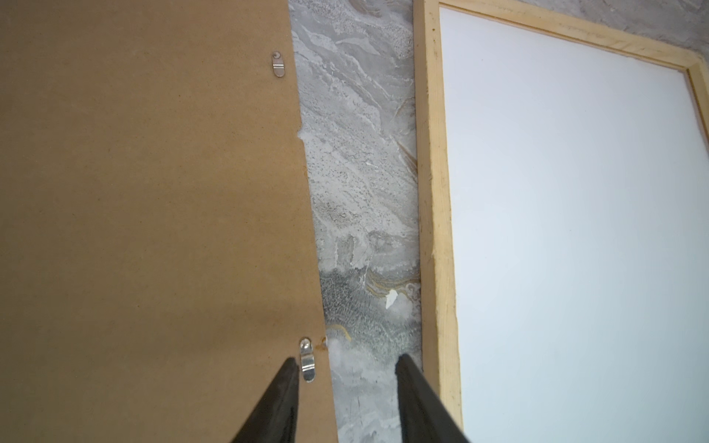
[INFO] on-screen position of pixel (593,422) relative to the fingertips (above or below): below
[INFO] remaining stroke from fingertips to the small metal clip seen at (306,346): 4.6 cm
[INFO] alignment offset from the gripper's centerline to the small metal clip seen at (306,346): left 2.4 cm / down 4.3 cm
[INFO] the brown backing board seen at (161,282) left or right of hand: left
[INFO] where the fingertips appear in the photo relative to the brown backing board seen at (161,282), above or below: below
